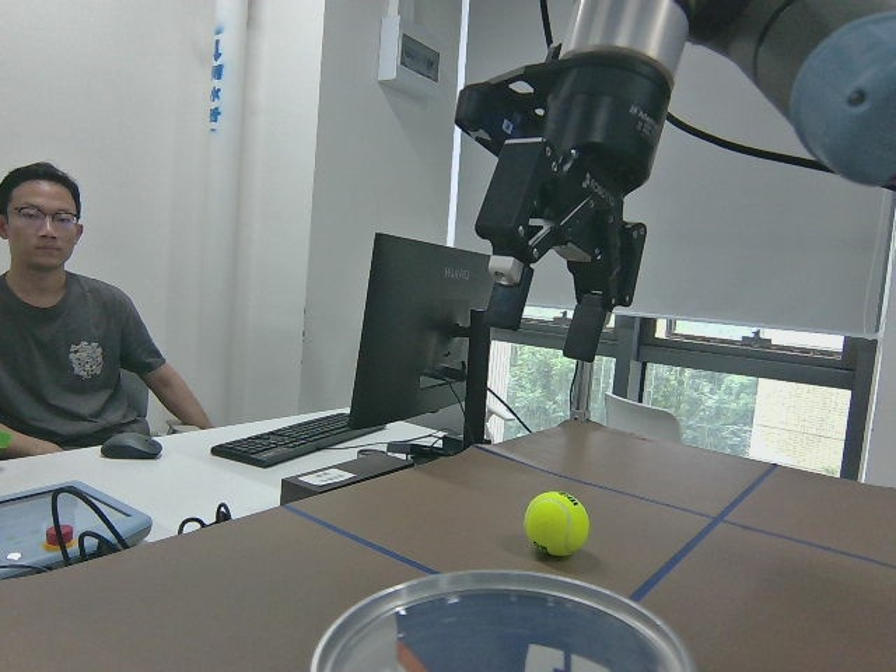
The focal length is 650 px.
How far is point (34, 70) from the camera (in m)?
2.17
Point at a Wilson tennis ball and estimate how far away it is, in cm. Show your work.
Pixel: (555, 521)
Edge pixels: (524, 523), (588, 523)
Span in pixels = 588 - 524 = 64 px
True span: about 6.8 cm
Distance from the camera = focal length * true span / span in pixels = 650 * 6.8 / 64 = 69.1 cm
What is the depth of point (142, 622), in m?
0.51
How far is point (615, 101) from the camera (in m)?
0.38
